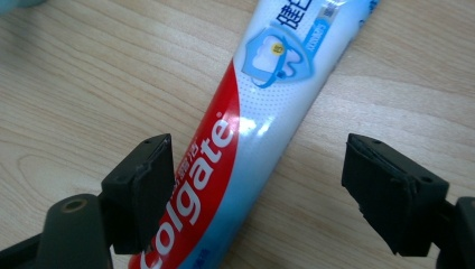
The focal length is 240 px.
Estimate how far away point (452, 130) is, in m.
0.12
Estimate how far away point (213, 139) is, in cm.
10.3
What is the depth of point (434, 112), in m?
0.12
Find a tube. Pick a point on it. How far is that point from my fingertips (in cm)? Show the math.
Where the fingertips would meet: at (256, 148), depth ≈ 11.2 cm
Tube: at (252, 135), depth ≈ 10.3 cm
Ahead = object depth − fingertip depth = 10.3 − 11.2 = -0.9 cm
Right of the fingertips ≈ -0.2 cm
Down from the fingertips ≈ -0.6 cm
Total distance = √(ahead² + right² + down²) = √((-0.9)² + (-0.2)² + (-0.6)²) = 1.1 cm
